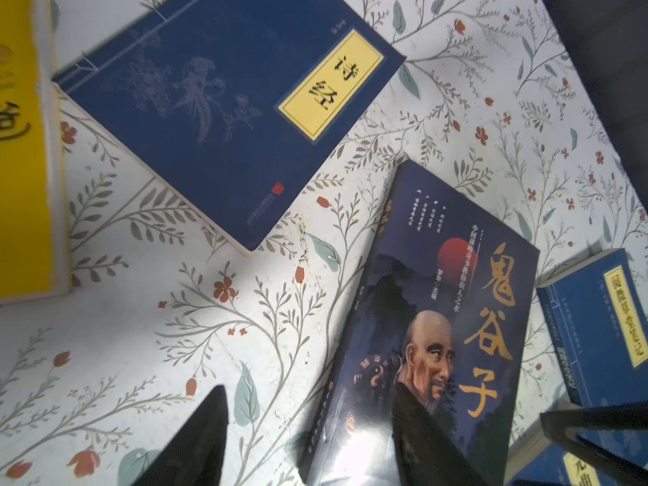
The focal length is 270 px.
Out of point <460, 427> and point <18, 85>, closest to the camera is point <18, 85>.
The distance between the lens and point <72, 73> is 13.8 cm.
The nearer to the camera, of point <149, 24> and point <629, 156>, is point <149, 24>.
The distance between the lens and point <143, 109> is 14.8 cm.
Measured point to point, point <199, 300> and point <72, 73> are 13.4 cm apart.
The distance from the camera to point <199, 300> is 15.1 cm.
